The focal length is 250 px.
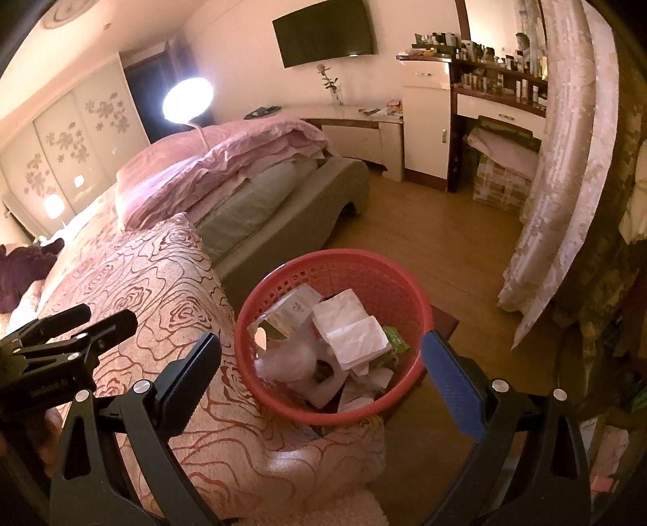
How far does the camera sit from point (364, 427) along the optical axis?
9.31 inches

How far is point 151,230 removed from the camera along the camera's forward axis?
1.231 feet

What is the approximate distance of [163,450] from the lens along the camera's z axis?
0.038 m

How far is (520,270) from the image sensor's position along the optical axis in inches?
22.47

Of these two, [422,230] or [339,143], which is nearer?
[422,230]

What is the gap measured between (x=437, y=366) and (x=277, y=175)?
909 millimetres

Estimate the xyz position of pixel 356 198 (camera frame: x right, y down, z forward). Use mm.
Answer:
(167, -324, 1159)

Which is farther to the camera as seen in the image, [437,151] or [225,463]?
[437,151]

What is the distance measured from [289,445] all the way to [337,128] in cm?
166.8

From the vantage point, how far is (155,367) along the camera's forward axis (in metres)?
0.183

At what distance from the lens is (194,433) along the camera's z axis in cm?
13.8

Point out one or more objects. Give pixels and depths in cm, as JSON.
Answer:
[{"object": "red basket", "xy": [259, 300], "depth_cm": 29.1}]

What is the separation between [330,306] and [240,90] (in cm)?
313.4

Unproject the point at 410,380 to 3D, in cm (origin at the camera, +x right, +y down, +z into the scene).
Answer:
(7.5, 9.6, 18.5)

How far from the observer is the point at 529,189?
2.956 ft

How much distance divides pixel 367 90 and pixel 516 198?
4.212ft

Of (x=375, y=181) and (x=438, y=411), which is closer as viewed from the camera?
(x=438, y=411)

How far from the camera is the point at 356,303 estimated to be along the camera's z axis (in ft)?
0.947
